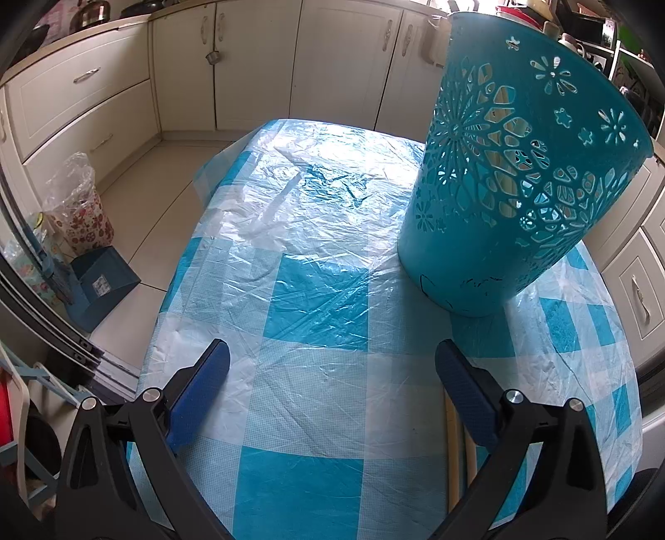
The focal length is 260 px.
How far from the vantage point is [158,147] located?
1.026 meters

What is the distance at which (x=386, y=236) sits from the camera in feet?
0.593

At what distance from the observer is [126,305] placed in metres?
0.538

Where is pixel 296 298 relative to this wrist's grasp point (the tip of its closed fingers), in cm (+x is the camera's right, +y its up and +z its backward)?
(-1.9, 1.9, -0.7)

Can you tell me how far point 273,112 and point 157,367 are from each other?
115.2cm

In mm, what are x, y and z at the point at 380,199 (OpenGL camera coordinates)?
(41, 60, -209)

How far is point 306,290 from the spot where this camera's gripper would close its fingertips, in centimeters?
2.9

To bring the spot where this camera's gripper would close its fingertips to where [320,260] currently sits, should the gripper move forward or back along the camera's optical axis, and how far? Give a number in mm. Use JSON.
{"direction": "forward", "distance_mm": 26}

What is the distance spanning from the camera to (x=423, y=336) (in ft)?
0.448

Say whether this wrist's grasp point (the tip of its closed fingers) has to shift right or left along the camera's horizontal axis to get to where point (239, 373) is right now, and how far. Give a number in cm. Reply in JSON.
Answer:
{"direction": "left", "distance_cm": 4.2}

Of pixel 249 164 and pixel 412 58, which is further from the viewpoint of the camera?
pixel 412 58

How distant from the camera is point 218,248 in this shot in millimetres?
145

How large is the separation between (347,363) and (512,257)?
97 mm

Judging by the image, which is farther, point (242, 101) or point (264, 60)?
point (242, 101)

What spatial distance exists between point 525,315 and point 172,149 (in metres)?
1.450

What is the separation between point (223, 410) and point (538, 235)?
0.528 ft

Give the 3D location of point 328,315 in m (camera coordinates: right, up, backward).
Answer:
(-0.001, -0.024, -0.136)

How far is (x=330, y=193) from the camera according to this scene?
20.0 centimetres

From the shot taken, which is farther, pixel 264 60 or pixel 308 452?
pixel 264 60

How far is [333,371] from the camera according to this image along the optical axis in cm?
11.7

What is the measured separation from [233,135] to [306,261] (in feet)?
3.976

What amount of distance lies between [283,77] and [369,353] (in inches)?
43.70

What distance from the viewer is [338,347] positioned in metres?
0.125

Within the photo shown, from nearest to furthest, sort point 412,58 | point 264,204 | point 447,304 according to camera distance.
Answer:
point 447,304 < point 264,204 < point 412,58

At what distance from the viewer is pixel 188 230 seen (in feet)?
2.410

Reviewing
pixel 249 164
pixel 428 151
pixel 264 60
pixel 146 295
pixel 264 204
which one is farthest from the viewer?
pixel 264 60

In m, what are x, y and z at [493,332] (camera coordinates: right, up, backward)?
(0.111, -0.043, -0.146)
